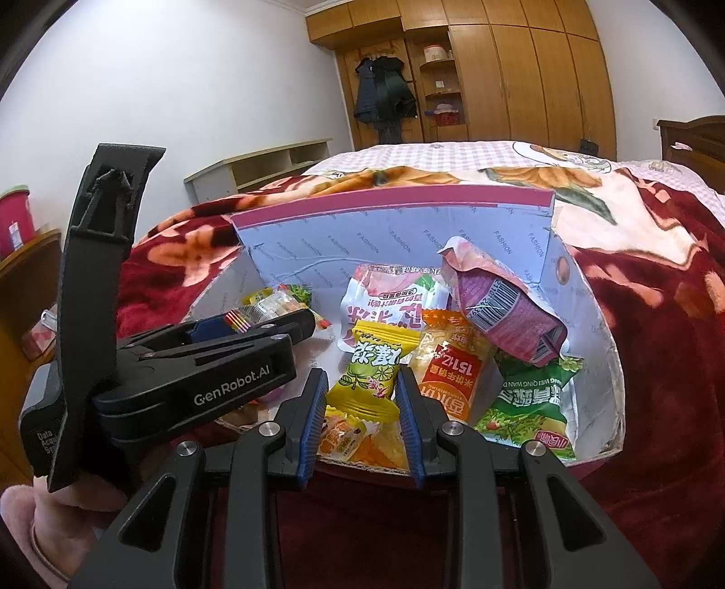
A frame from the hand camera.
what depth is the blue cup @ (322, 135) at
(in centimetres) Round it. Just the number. blue cup not visible
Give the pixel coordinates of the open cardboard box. (408, 236)
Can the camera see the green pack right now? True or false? true
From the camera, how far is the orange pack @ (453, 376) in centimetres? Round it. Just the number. 13
